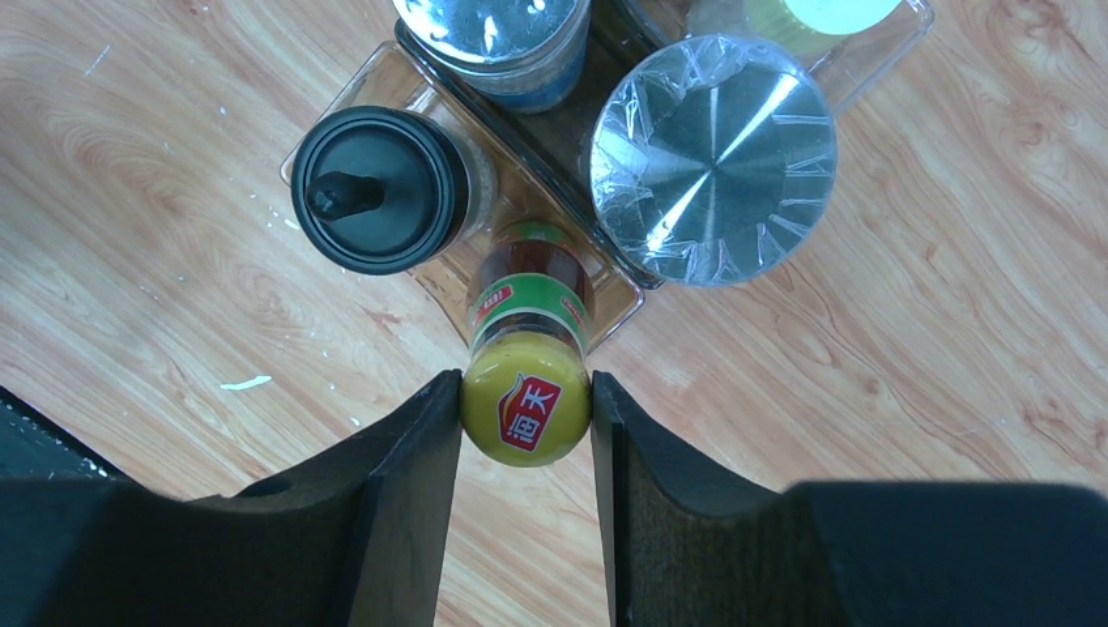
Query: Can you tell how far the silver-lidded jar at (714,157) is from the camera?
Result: ~6.0 in
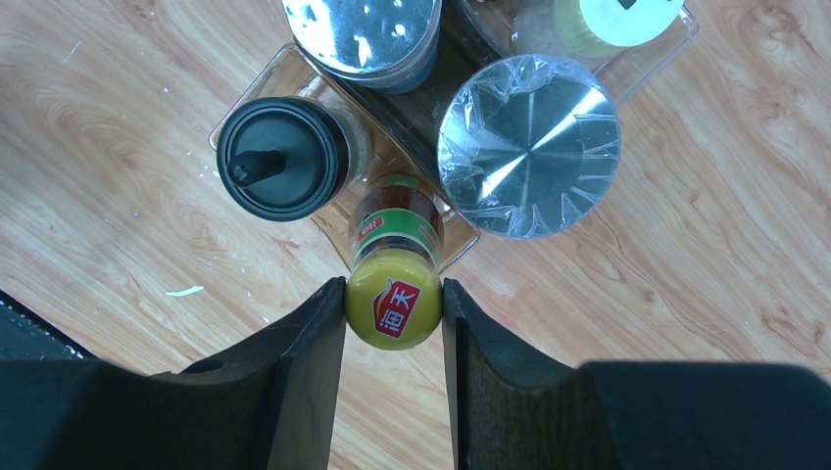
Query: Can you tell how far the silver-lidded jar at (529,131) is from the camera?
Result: ~6.0 in
